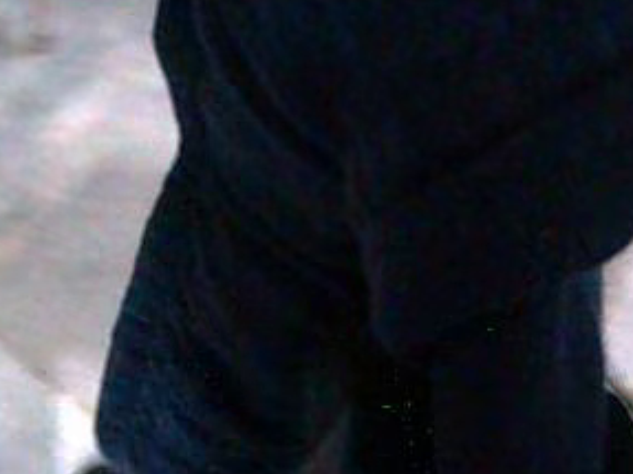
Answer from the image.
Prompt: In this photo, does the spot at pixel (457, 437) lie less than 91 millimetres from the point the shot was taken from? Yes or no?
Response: Yes.

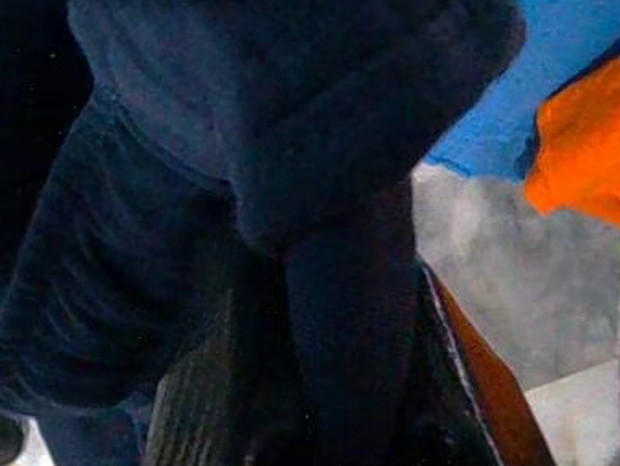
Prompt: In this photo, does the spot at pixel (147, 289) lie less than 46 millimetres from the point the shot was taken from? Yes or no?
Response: No.

